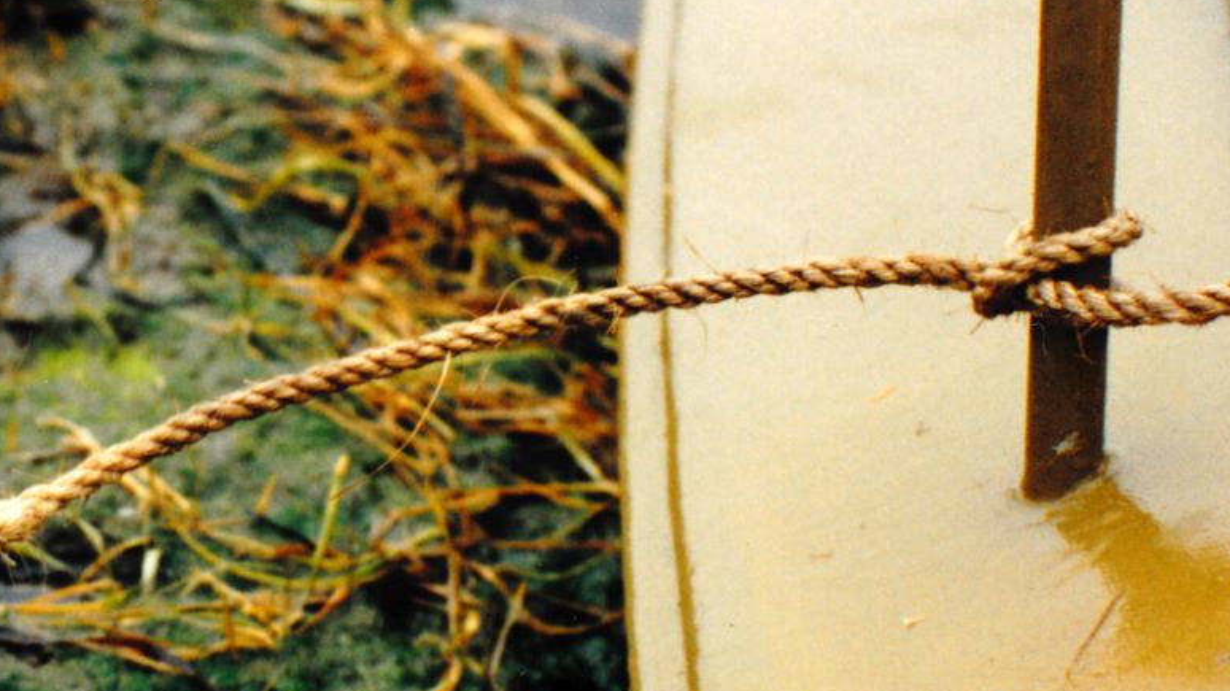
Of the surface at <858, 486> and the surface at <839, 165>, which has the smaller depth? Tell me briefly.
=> Closer: the surface at <858, 486>
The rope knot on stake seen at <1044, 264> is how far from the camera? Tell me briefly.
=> It's about 1029 mm away.
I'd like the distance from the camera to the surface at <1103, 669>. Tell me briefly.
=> Around 1057 mm.
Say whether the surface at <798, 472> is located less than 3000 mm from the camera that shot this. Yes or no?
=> Yes
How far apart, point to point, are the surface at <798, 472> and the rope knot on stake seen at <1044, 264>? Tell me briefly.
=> I get 204 mm.
